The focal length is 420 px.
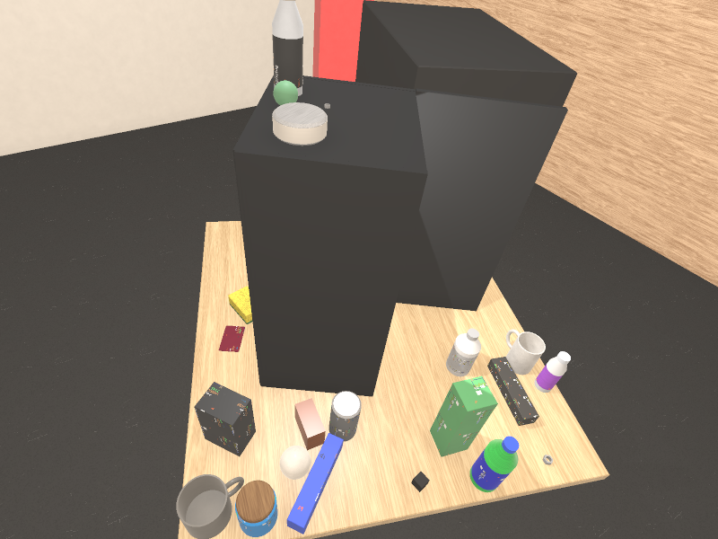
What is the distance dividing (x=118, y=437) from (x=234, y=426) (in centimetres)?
103.2

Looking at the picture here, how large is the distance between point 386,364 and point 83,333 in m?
1.506

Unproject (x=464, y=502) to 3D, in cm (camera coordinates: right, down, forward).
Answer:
(23.0, 50.8, 91.0)

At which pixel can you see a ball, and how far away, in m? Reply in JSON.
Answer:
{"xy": [285, 92], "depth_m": 0.707}

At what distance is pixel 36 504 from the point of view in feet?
4.556

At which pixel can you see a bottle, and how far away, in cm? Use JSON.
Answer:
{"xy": [464, 353], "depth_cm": 107.3}

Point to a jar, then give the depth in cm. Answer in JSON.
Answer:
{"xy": [257, 508], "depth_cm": 77.2}

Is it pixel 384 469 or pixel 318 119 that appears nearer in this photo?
pixel 318 119

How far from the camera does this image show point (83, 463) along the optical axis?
58.82 inches

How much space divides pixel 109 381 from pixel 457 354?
4.775 ft

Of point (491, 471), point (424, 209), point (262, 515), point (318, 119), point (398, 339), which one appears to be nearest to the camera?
point (318, 119)

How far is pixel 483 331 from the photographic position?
126.7cm

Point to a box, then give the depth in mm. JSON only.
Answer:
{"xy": [315, 484], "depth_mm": 864}

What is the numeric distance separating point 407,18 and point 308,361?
1535mm

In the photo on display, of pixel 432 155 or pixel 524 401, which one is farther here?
pixel 524 401

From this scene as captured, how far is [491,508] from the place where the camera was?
152.7 cm

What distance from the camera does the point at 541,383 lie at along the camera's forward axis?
111.8 cm

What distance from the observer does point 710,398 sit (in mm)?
1976

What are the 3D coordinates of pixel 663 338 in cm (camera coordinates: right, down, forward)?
(162.4, 36.6, 222.4)

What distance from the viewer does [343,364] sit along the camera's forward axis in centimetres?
97.5

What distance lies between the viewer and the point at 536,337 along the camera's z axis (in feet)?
3.769
